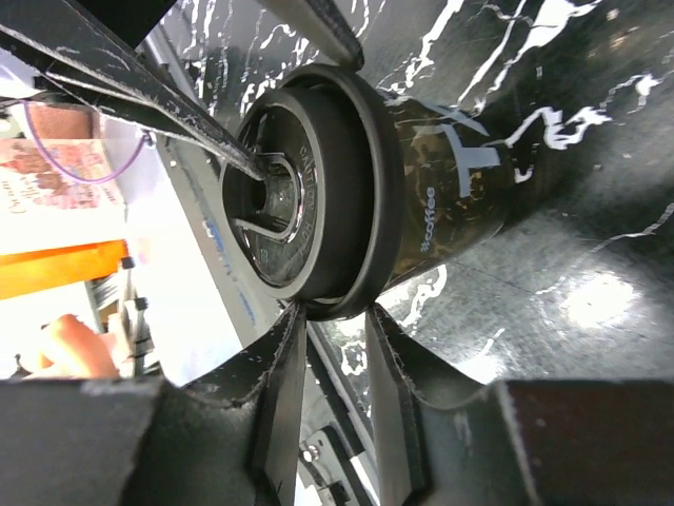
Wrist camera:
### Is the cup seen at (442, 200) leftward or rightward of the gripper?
Right

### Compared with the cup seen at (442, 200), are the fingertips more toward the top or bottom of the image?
Bottom

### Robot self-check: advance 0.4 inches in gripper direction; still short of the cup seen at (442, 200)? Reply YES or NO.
YES

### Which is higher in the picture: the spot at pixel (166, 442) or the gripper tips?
The gripper tips

